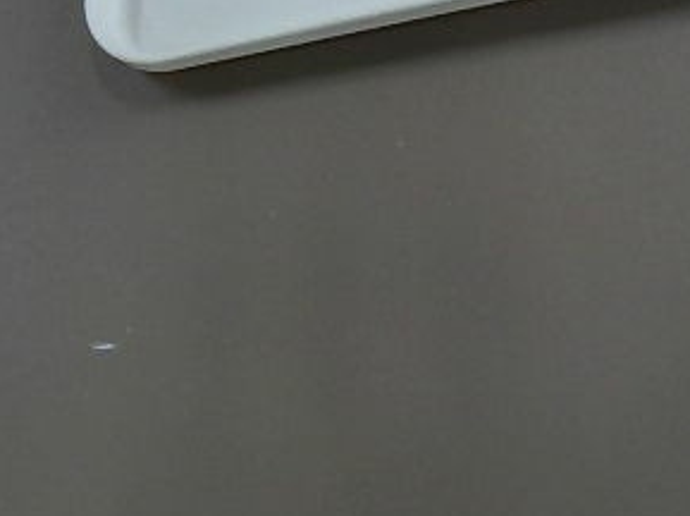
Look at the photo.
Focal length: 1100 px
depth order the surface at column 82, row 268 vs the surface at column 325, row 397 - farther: The surface at column 82, row 268
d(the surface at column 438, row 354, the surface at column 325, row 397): 4 centimetres
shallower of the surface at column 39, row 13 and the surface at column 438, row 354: The surface at column 438, row 354
